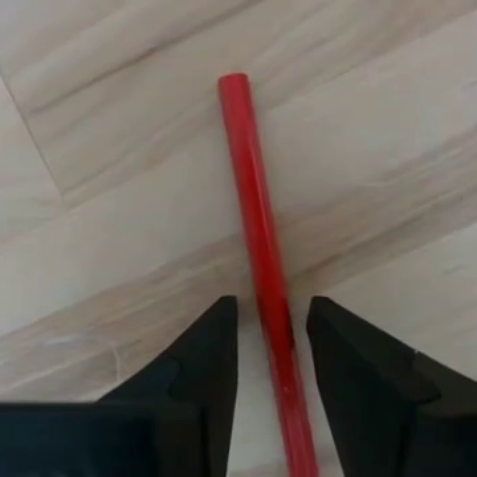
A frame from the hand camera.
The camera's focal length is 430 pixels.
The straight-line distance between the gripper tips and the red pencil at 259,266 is 0.017 m.
